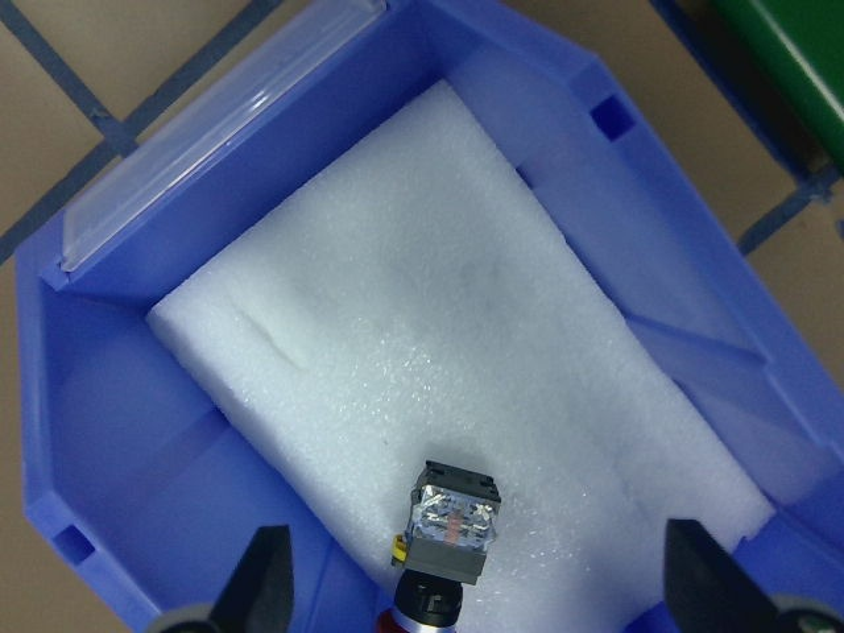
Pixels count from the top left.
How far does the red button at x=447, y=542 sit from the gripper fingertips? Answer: roughly 10.0 centimeters
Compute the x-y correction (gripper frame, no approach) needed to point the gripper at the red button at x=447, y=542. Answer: left 0.4 centimeters, then down 4.6 centimeters
